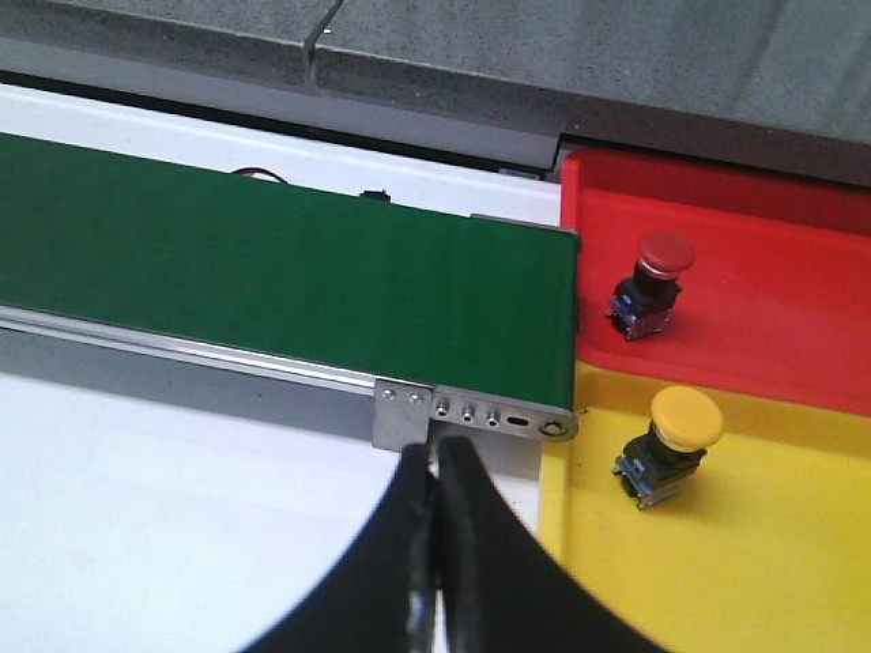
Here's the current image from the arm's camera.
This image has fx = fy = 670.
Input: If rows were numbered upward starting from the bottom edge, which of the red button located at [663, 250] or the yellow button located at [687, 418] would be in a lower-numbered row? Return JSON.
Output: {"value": "the yellow button"}
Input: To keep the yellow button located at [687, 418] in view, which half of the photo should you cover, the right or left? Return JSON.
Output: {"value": "left"}
